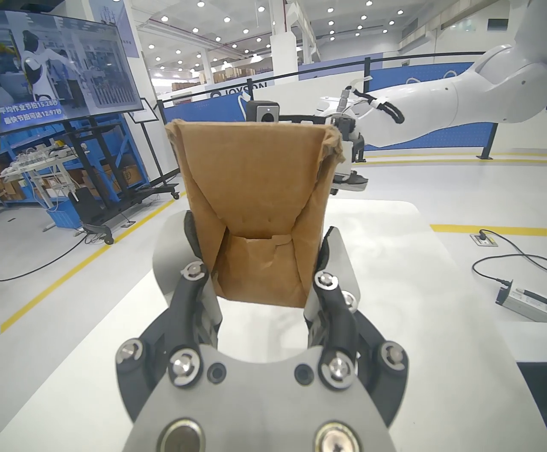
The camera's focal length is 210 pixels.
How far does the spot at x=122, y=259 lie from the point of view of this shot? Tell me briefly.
Seen from the camera, the spot at x=122, y=259 lies at a depth of 62 inches.
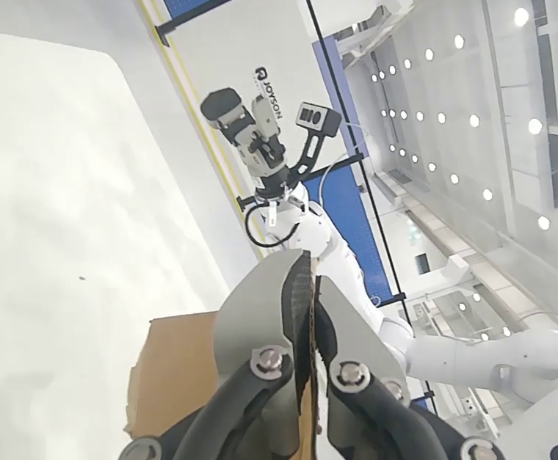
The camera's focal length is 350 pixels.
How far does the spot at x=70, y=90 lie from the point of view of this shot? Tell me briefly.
Seen from the camera, the spot at x=70, y=90 lies at a depth of 20 inches.
